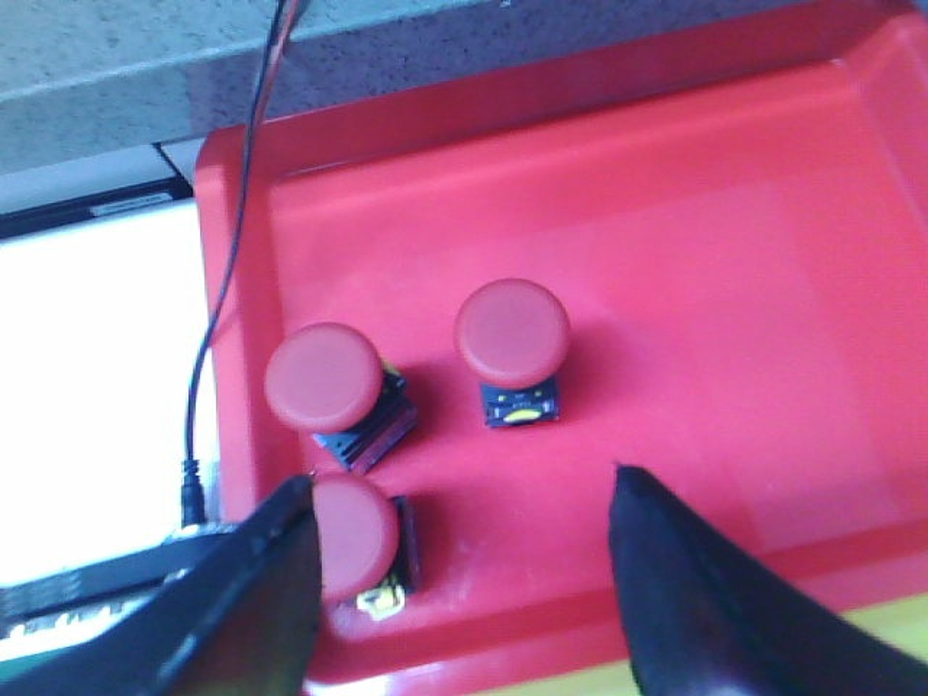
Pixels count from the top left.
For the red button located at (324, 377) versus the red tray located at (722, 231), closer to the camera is the red button.
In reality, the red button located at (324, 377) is 3.8 cm wide.
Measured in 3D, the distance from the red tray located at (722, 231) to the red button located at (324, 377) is 19.5 cm.
